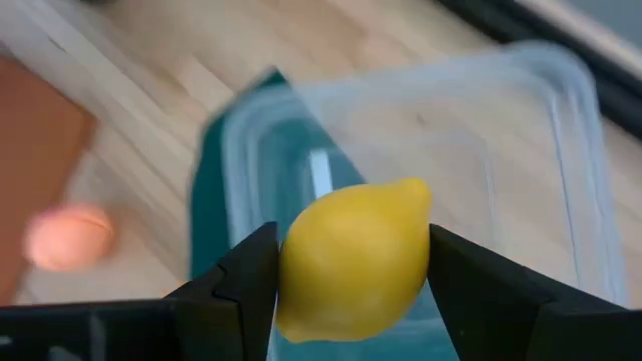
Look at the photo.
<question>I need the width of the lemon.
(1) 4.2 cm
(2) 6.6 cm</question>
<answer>(1)</answer>
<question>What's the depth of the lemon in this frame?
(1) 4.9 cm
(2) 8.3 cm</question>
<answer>(2)</answer>
